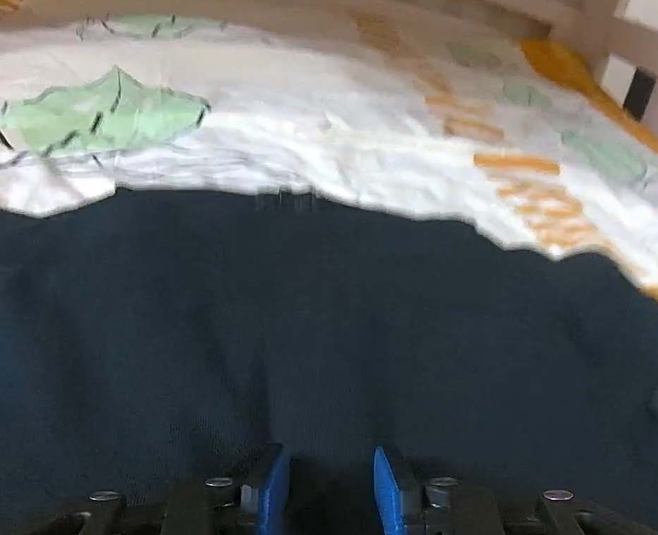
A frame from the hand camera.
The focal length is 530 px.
> Now find how far point <427, 399> is from point <506, 177>.
A) 9.8 cm
B) 19.1 cm
C) 37.2 cm
D) 72.3 cm
C
> Along the viewing direction, how far away is point <405, 178>?
A) 71.6 cm
B) 43.6 cm
B
> dist point <393, 279> to point <161, 447>?
A) 113.8 cm
B) 53.2 cm
C) 24.9 cm
D) 11.6 cm
D
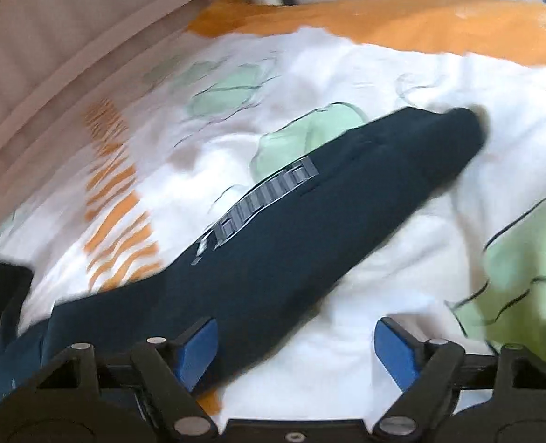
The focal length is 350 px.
> Now find how far point <390, 46> is from point <449, 197>.
A) 50.6 cm
B) 23.5 cm
C) 16.0 cm
D) 34.4 cm
B
> Along the viewing direction, how far away is point <449, 197>?
A) 11.8 cm
B) 17.8 cm
C) 26.7 cm
B
> dist point <394, 263> to point <66, 148>?
A) 94.8 cm
B) 136.0 cm
A
